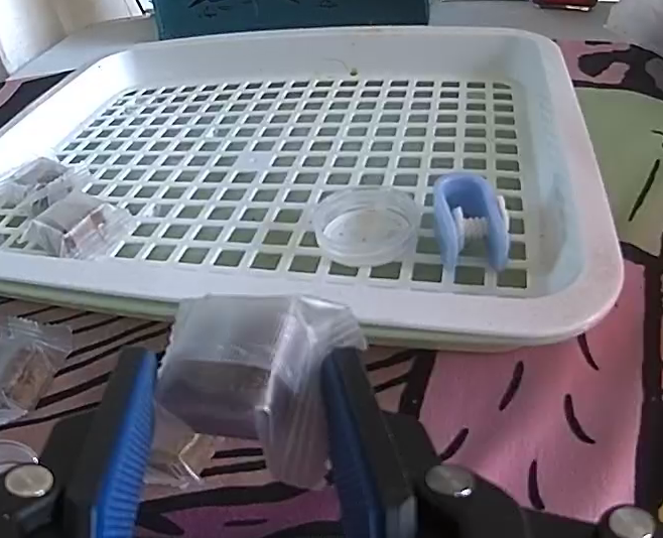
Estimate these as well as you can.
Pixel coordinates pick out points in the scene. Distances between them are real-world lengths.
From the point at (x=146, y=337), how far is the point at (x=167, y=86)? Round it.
24 centimetres
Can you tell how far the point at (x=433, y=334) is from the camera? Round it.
17 centimetres
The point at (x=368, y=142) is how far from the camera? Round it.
31 centimetres
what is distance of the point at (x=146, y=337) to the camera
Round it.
23 centimetres
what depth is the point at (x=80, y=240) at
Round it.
24 centimetres
